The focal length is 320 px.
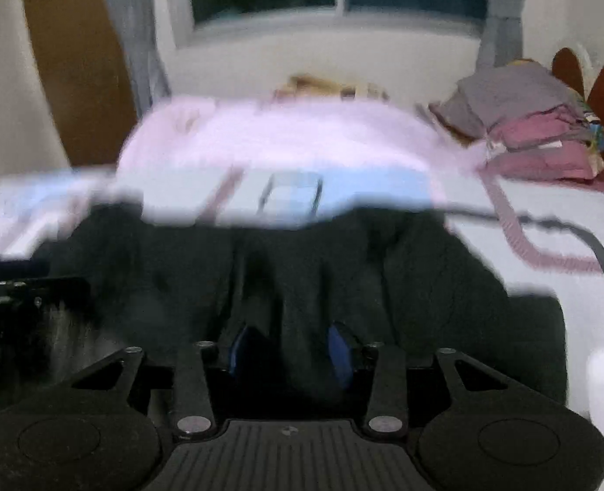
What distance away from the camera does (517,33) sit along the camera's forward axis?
1.034 m

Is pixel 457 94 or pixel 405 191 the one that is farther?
pixel 457 94

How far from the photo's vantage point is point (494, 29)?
105.9 cm

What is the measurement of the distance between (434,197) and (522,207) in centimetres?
11.3

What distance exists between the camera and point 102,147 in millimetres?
1757

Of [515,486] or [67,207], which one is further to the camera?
[67,207]

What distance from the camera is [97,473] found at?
3.7 cm

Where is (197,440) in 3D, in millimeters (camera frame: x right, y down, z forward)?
(-20, 37, 52)

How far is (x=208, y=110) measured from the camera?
2.911ft

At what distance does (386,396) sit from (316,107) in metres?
0.649

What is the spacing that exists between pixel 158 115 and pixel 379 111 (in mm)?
700

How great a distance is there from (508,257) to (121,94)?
1.962 metres

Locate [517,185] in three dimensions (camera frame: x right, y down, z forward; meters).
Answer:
(0.281, -0.080, 0.352)

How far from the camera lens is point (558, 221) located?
11.46 inches

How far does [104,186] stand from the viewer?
425 mm

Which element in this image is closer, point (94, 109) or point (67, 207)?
point (67, 207)

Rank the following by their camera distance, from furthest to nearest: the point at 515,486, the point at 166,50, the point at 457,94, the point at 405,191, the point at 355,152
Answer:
1. the point at 166,50
2. the point at 457,94
3. the point at 355,152
4. the point at 405,191
5. the point at 515,486

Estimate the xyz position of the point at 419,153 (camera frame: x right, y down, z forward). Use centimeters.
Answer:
(20.1, -15.8, 51.7)

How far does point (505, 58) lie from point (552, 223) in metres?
1.380

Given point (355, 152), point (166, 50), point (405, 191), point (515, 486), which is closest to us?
point (515, 486)

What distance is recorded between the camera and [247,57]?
4.725 feet

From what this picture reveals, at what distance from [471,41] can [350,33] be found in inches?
23.42

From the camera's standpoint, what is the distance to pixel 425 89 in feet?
4.557
